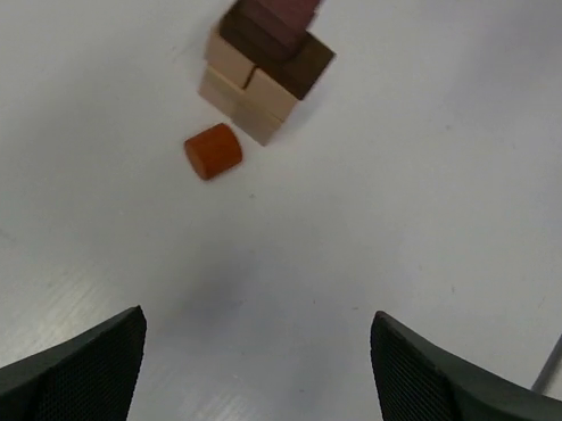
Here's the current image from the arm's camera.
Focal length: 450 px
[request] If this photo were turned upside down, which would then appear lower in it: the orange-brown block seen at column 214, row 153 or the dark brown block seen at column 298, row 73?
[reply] the dark brown block
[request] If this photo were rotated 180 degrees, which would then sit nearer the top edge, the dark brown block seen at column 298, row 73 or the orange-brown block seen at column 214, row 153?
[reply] the orange-brown block
